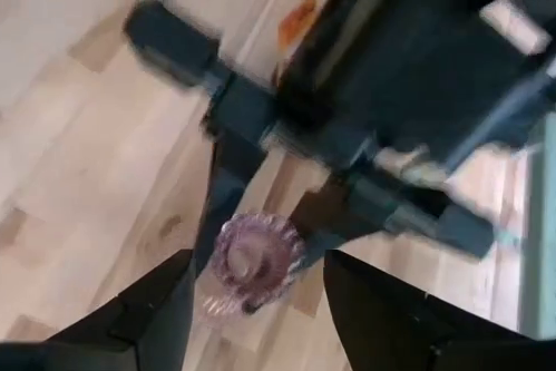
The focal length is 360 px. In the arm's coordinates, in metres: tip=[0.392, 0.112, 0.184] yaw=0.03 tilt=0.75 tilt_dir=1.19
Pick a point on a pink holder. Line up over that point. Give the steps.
Pink holder: at (251, 262)
Going straight down, the gripper lands at: (159, 299)
Offset right in the image: about 0.017 m
Offset up in the image: about 0.009 m
Image right, in the arm's axes = (cos(yaw), sin(yaw)) = (cos(0.03), sin(0.03)) = (1.000, 0.030)
Image up, in the arm's axes = (-sin(yaw), cos(yaw)) = (-0.030, 1.000)
Move = offset right * image right + offset up * image up = 0.017 * (1.000, 0.030) + 0.009 * (-0.030, 1.000) = (0.017, 0.010) m
New position = tip + move = (0.392, 0.112) + (0.017, 0.010) = (0.409, 0.122) m
Length of the move = sqrt(0.017^2 + 0.010^2) = 0.01972 m
Lined up already (within 0.02 m)? 0.01972 < 0.02, so yes
